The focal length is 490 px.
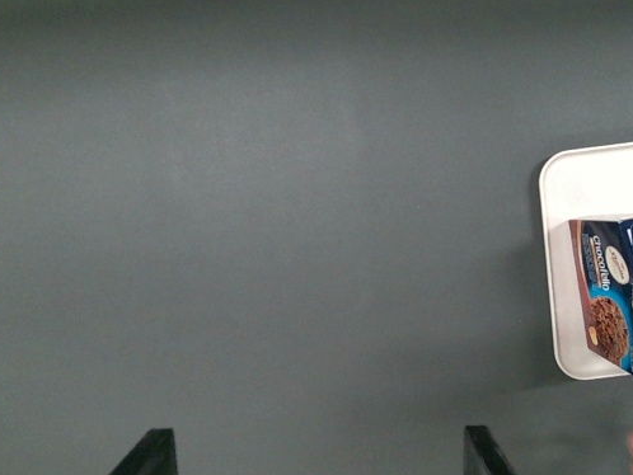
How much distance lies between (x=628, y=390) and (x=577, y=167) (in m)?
0.27

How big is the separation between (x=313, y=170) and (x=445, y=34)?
0.20 metres

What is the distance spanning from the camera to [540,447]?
53.7 centimetres

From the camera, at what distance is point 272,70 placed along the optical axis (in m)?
0.55

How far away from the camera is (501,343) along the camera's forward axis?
0.54 m

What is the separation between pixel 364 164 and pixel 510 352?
0.27 meters

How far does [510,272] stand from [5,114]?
579 millimetres

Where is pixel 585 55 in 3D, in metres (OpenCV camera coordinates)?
(0.280, -0.190, 0.504)

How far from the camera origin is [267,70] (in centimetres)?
54.6

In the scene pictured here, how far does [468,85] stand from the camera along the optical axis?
0.52 meters

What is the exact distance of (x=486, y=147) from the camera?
52.4 cm

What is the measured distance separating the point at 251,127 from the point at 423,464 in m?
0.44

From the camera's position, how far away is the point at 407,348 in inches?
21.69

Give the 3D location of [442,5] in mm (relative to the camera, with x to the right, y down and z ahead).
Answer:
(131, -239, 514)

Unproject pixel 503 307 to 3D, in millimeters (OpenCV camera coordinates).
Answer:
(211, 79, 537)

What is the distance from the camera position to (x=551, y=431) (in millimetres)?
537

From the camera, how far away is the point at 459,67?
52.0 centimetres

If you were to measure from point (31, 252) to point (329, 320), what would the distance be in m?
0.35
